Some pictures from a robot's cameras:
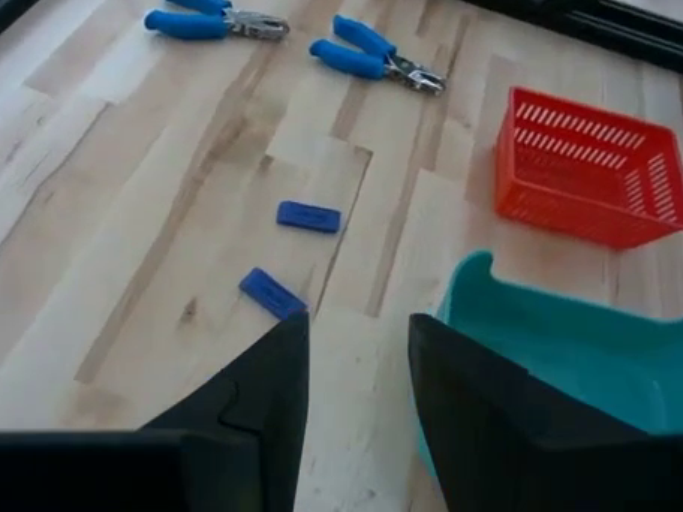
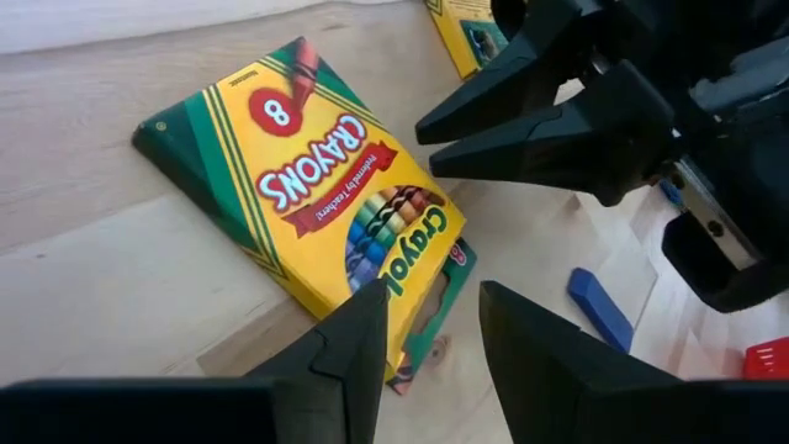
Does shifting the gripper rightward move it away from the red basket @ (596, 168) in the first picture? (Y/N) N
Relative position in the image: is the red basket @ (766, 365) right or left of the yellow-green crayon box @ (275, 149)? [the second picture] Right
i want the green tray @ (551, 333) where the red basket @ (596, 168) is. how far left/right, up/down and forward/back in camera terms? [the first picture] 9.6 centimeters to the right / 13.8 centimeters up / 10.7 centimeters forward
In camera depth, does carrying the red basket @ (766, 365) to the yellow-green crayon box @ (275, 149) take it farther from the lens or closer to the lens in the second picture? Closer
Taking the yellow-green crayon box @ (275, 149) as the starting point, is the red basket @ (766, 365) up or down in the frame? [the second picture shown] Down
